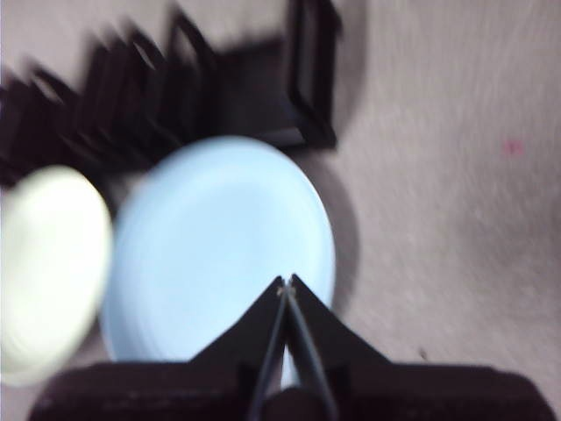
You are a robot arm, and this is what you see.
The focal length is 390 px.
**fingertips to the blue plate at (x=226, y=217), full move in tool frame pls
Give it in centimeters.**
Left 5.0 centimeters, down 5.1 centimeters, forward 18.5 centimeters

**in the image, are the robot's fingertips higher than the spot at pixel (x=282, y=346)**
Yep

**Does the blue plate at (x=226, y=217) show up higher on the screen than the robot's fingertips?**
Yep

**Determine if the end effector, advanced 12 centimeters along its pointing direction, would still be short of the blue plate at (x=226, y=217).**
Yep

